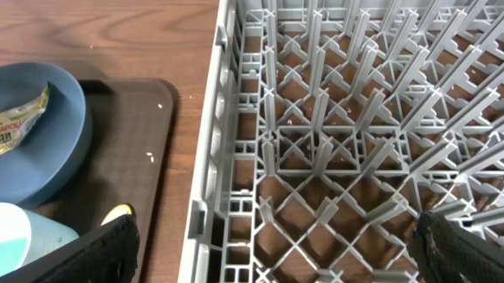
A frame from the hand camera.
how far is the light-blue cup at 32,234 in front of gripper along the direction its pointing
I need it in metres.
Something like 0.101 meters.
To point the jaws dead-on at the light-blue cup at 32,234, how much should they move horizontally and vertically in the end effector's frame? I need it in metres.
To line the gripper up with the light-blue cup at 32,234 in its own frame, it should move 0.197 meters to the left and 0.099 meters down.
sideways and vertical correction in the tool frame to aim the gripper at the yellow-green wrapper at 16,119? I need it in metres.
Go 0.322 meters to the left and 0.057 meters down.
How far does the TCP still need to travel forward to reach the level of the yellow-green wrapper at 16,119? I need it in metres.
0.252 meters in the pointing direction.
